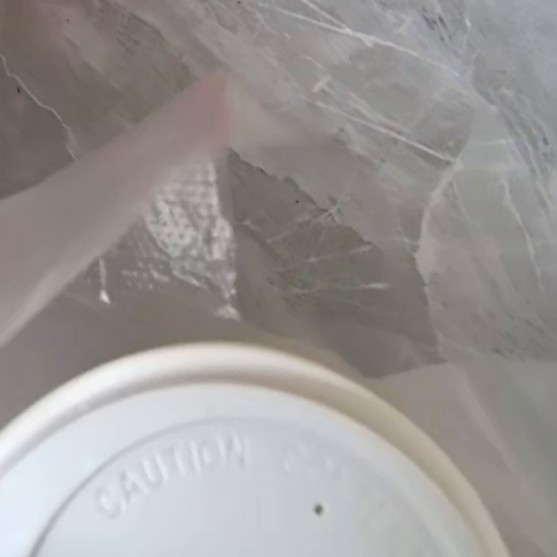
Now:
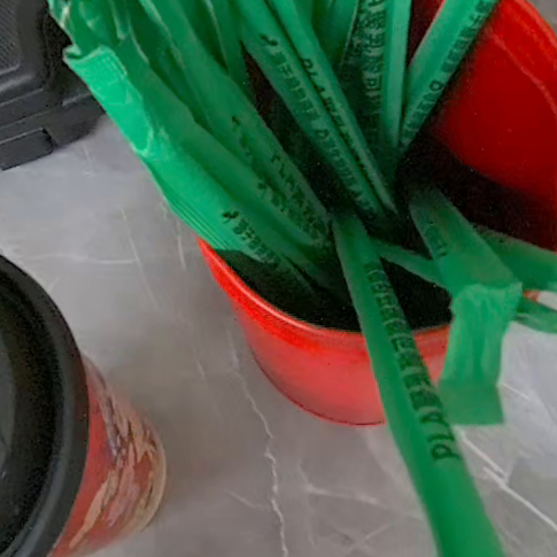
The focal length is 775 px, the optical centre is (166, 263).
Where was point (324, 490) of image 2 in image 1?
out of view
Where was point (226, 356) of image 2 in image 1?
out of view
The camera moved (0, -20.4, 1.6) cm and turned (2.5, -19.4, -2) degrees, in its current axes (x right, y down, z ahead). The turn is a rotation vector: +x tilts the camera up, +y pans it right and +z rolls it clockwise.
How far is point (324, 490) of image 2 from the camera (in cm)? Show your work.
Match in image 1: out of view, so can't triangulate
Depth by eye ≈ 32.2 cm
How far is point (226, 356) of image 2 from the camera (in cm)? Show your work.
Match in image 1: out of view, so can't triangulate
Depth by eye ≈ 34.6 cm
